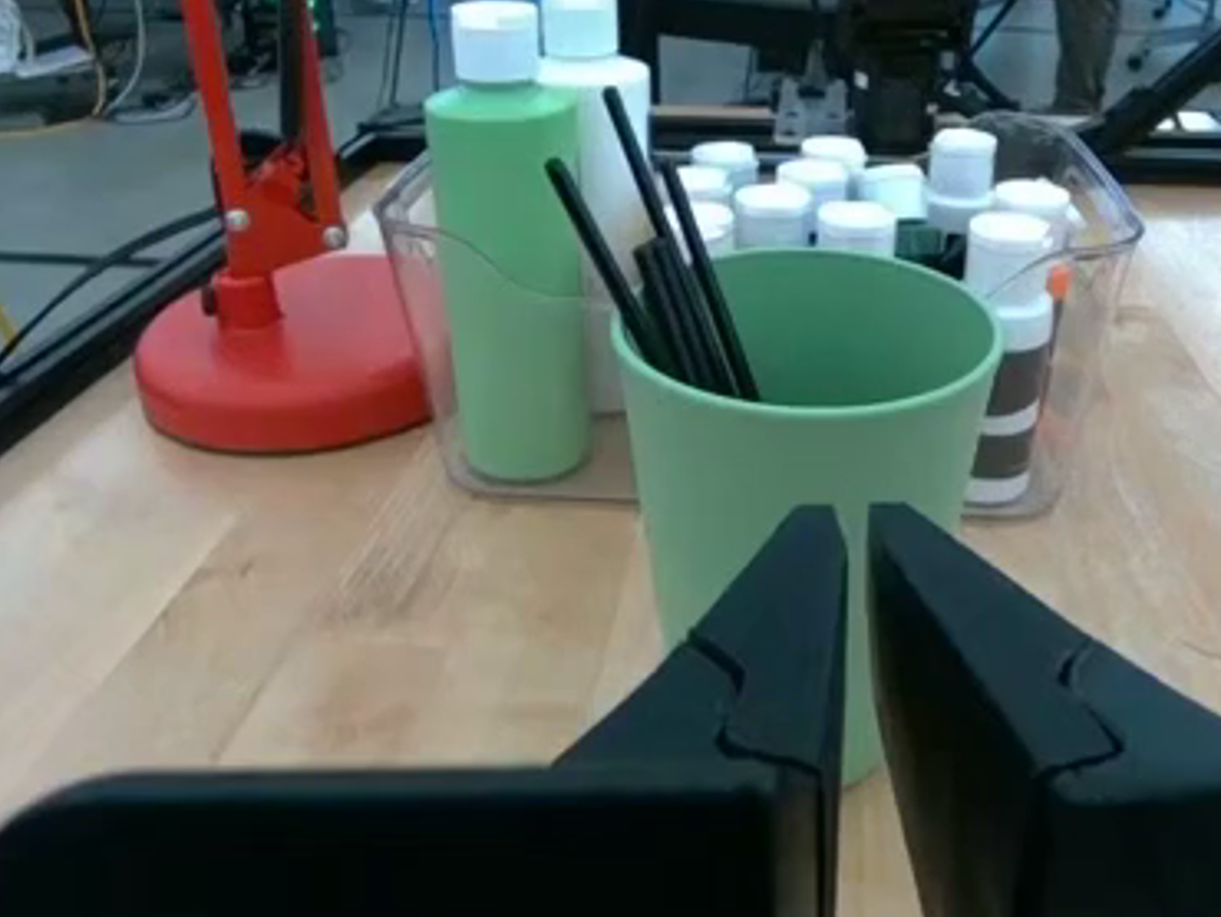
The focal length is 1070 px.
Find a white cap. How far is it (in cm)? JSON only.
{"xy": [490, 24], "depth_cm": 33.6}
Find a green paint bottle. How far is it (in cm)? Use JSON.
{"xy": [496, 117], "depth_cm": 33.5}
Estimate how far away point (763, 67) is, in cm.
111.0
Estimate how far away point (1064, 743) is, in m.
0.061
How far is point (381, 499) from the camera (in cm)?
39.0
